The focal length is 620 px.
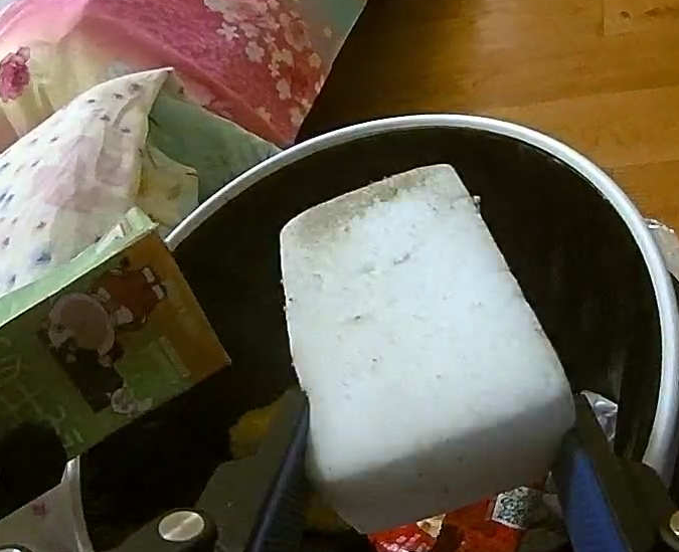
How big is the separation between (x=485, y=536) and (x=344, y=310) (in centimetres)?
12.0

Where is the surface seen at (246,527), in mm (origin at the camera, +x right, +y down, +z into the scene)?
(-13, 34, 79)

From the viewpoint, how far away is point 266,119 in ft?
2.598

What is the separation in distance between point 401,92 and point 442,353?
99.5cm

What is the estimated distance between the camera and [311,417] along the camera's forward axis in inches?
4.32

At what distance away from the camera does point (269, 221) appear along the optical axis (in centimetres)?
24.8

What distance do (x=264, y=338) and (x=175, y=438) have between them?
57 millimetres

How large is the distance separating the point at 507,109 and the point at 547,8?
29.3 cm

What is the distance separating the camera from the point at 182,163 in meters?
0.394

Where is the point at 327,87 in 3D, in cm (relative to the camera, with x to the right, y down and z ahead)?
(-2.8, -35.4, 114.1)

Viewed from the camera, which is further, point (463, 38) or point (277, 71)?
point (463, 38)

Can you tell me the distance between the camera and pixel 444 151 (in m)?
0.214

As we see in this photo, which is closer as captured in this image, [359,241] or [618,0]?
[359,241]

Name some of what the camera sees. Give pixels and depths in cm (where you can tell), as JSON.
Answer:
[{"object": "carton", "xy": [75, 354]}, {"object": "bin", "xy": [659, 324], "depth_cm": 13.5}, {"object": "white foam block", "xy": [417, 344], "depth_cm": 11.4}]

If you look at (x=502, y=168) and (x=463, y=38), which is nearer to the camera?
(x=502, y=168)

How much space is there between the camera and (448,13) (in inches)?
44.91

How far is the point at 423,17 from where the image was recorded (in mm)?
1165

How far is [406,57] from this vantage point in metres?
1.100
